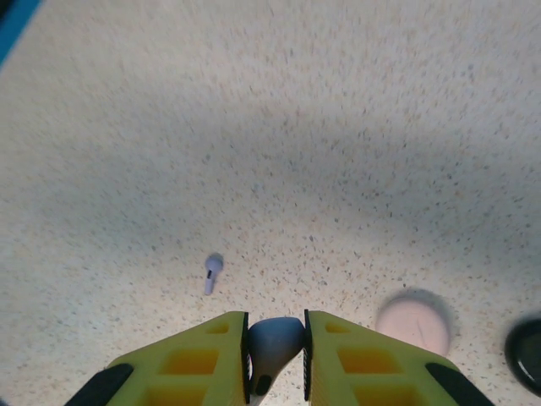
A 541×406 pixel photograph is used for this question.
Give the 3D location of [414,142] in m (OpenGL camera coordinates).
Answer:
(0.123, 0.055, -0.285)

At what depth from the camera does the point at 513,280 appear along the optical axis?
23.6 centimetres

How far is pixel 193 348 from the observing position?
69mm

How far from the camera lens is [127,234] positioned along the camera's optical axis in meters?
0.339

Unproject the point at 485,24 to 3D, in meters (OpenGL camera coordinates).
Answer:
(0.195, 0.166, -0.298)

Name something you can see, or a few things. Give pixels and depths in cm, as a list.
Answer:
- lilac earbud [271, 340]: 8.8 cm

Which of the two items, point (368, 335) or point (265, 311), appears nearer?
point (368, 335)

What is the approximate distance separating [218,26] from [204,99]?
9.9 centimetres

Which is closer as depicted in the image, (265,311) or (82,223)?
(265,311)

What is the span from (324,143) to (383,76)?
0.086m

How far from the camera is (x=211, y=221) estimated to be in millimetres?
316

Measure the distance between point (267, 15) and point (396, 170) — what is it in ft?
0.768

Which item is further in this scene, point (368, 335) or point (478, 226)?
point (478, 226)

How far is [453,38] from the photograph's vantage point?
30.3cm

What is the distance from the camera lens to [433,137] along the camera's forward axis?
28.2cm

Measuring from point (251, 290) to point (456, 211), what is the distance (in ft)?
0.589

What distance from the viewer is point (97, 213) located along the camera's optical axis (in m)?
0.357

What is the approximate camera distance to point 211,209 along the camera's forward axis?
32.0cm
